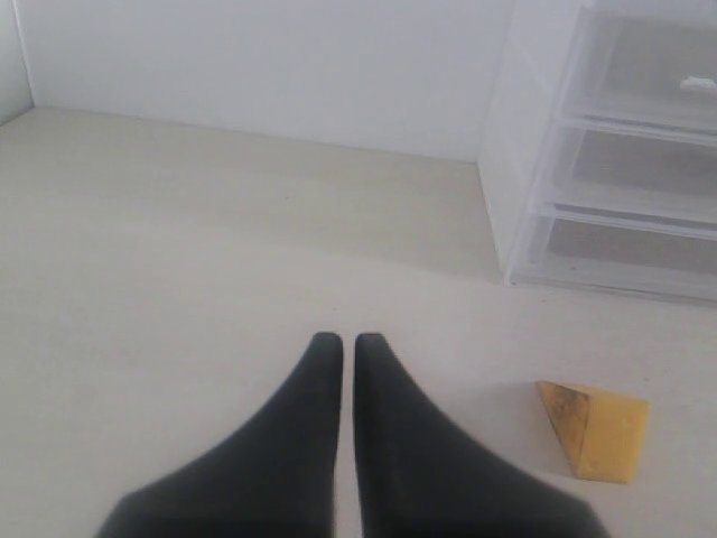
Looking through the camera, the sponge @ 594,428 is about 30.9 cm away.
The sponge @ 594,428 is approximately 5.2 cm in width.
